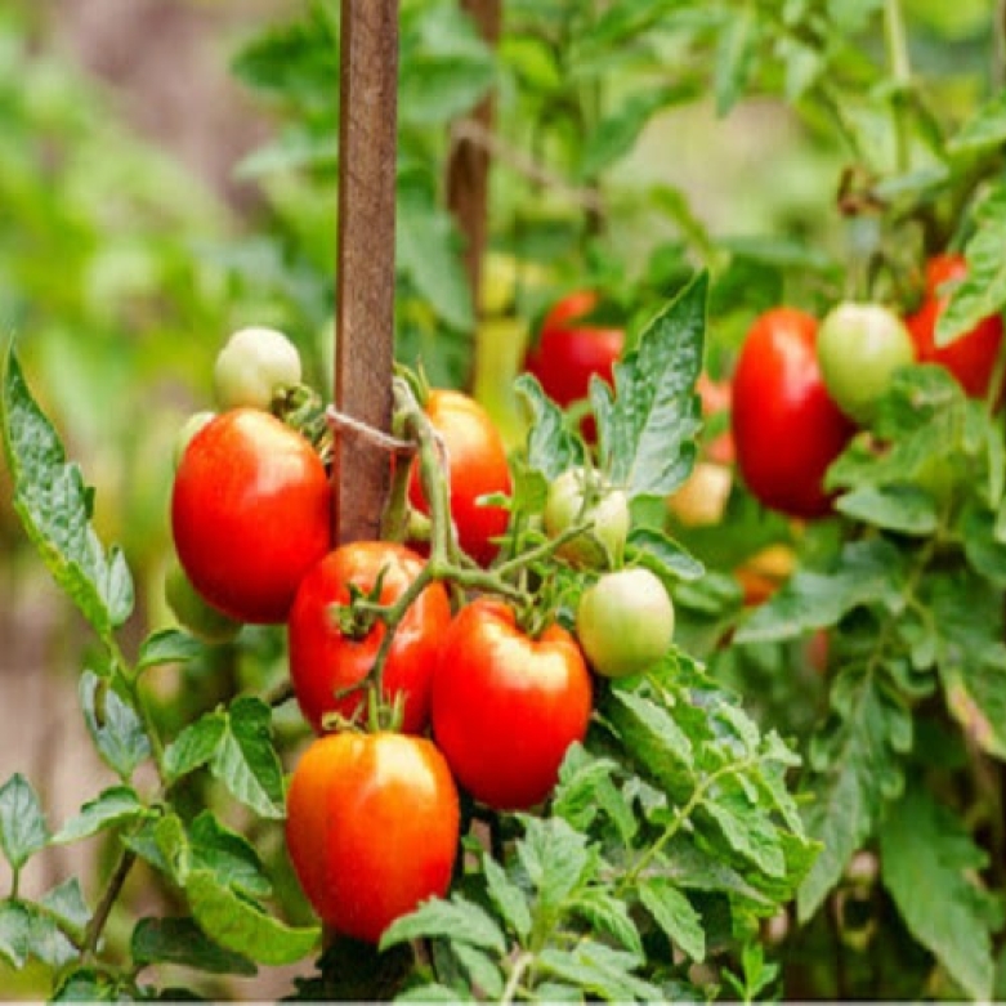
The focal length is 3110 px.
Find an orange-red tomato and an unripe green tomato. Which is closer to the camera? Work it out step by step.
Orange-red tomato: pixel (371, 828), depth ≈ 97.5 cm
Unripe green tomato: pixel (861, 356), depth ≈ 127.5 cm
Compare the depths: 97.5 < 127.5
Closer to the camera: orange-red tomato
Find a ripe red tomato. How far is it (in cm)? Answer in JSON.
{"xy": [250, 513], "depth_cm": 101.8}
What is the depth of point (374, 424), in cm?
103.4
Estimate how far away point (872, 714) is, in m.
1.252
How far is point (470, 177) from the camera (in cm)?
152.4
